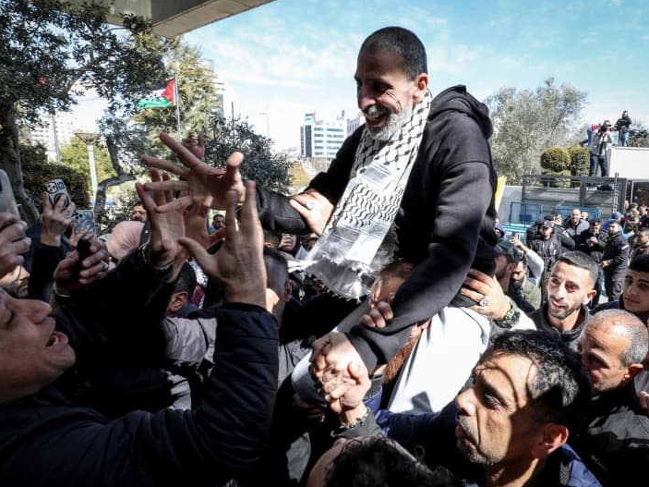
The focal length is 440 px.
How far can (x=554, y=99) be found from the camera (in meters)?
28.0

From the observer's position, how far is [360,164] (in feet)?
5.98

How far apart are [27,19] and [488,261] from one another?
754 cm

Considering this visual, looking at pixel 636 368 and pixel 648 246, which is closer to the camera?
pixel 636 368

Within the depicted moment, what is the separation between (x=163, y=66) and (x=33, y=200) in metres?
3.80

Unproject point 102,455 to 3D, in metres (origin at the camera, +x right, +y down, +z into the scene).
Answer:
(-0.57, 0.55, 1.12)

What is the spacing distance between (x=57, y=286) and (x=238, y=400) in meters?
1.39

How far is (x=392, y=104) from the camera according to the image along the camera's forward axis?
1594mm

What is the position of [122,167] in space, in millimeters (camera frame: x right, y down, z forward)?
(-4832, -1807, 10343)

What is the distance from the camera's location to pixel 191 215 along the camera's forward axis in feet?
5.75

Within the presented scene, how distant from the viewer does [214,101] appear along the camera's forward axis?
25.1 m

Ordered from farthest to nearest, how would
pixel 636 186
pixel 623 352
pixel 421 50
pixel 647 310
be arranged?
1. pixel 636 186
2. pixel 647 310
3. pixel 623 352
4. pixel 421 50

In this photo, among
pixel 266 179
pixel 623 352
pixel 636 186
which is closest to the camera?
pixel 623 352

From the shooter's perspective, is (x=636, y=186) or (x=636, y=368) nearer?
(x=636, y=368)

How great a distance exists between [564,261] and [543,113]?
2736 cm

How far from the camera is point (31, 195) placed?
9145 millimetres

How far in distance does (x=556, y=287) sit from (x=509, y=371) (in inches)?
93.6

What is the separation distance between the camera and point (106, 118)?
9308 millimetres

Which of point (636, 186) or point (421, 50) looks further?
point (636, 186)

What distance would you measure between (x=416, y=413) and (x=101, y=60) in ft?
25.7

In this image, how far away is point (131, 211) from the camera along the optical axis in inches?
379

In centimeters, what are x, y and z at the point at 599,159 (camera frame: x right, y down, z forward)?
(1139, -348, 1840)

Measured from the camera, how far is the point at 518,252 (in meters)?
6.56
